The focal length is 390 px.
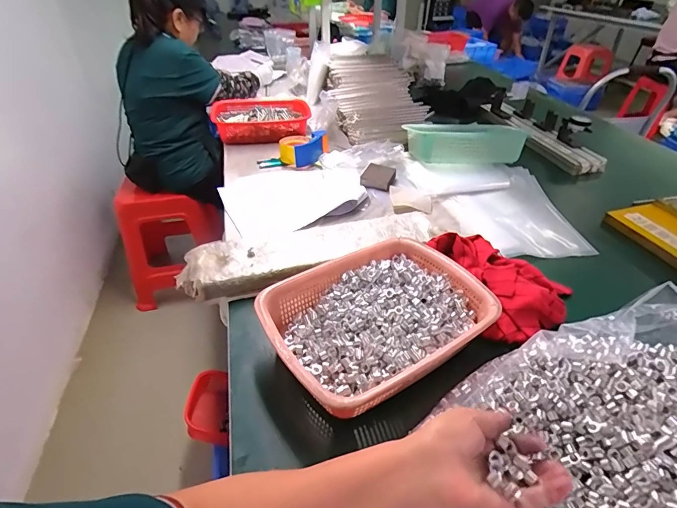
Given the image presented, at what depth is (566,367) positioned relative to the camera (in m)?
0.464

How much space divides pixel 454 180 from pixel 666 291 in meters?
0.599

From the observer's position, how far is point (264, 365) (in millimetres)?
514

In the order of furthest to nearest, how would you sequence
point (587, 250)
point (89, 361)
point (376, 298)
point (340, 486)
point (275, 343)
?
point (89, 361), point (587, 250), point (376, 298), point (275, 343), point (340, 486)

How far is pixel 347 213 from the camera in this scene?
82.6cm

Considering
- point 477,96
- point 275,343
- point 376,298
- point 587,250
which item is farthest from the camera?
point 477,96

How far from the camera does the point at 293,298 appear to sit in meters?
0.559

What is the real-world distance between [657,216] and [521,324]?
1.500ft

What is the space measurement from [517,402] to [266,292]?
336 mm

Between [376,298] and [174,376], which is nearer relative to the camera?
[376,298]

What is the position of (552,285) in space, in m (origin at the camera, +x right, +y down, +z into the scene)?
(0.337, 0.050, 0.612)

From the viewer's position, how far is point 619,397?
17.22 inches

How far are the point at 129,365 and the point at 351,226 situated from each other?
138.0cm

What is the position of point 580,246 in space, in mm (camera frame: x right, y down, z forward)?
(459, -15, 739)

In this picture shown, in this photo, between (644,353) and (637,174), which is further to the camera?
(637,174)

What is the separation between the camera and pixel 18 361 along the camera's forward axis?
1.315 metres

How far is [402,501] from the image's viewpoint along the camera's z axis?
0.297 m

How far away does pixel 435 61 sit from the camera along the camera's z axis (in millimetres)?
1471

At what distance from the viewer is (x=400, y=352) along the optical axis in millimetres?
496

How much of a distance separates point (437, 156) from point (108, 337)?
58.06 inches

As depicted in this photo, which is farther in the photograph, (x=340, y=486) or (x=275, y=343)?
(x=275, y=343)

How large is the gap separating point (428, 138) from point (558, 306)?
48.5cm

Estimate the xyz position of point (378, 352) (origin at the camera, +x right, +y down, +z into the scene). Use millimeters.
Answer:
(51, 126, 497)
